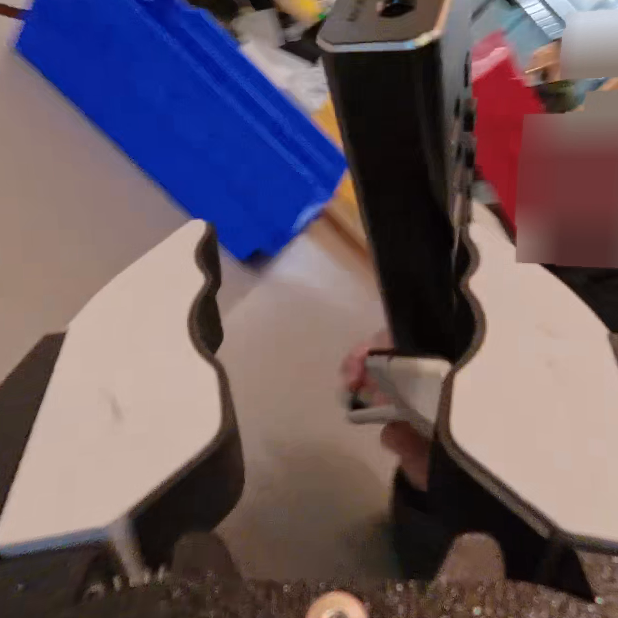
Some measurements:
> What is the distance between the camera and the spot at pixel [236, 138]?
Around 16.3 inches
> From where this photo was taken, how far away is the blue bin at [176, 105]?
Around 16.4 inches
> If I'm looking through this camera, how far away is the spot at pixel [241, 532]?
Around 10.8 inches
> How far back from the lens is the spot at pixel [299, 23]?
Around 175.8 inches
